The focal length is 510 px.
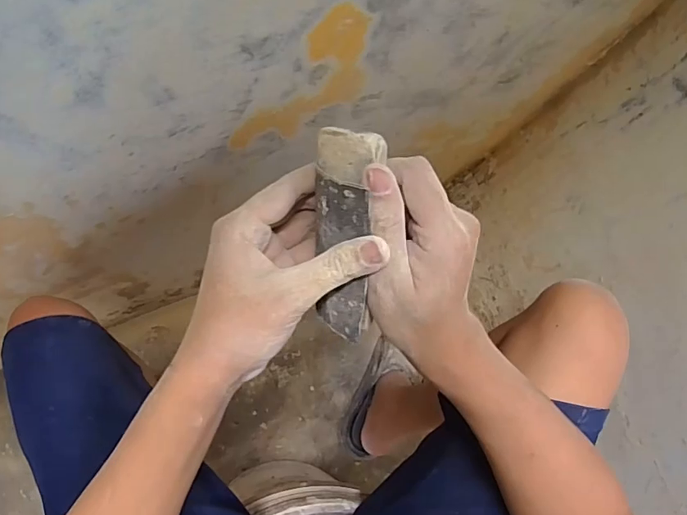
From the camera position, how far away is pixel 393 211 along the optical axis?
271 millimetres

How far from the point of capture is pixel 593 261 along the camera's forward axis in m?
0.600

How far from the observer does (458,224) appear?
0.914 ft

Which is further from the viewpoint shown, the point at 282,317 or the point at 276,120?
the point at 276,120

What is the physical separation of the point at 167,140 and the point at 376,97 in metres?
0.165

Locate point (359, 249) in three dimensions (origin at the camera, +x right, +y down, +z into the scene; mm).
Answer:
(9, -4, 278)

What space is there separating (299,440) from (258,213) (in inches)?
27.33

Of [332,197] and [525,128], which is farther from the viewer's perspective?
[525,128]

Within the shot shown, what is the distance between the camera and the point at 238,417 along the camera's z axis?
850mm

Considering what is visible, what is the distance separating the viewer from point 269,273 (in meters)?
0.286

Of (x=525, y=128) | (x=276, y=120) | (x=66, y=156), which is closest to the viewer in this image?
(x=66, y=156)

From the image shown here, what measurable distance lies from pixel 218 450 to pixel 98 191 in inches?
25.03

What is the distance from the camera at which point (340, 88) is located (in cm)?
34.1

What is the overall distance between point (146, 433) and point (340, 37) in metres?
0.263

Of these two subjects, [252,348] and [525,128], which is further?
[525,128]

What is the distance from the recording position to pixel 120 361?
37.7 cm

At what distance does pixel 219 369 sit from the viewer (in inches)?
10.88

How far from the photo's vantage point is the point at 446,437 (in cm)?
47.2

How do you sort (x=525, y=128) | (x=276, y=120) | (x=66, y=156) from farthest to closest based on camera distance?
1. (x=525, y=128)
2. (x=276, y=120)
3. (x=66, y=156)

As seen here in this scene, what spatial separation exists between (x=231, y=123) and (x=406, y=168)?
0.408 feet

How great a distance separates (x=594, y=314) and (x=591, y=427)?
0.332ft

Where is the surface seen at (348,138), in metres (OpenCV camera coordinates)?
(0.004, -0.066, 0.273)

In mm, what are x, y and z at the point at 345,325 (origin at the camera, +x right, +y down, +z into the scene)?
(2, 44, 325)
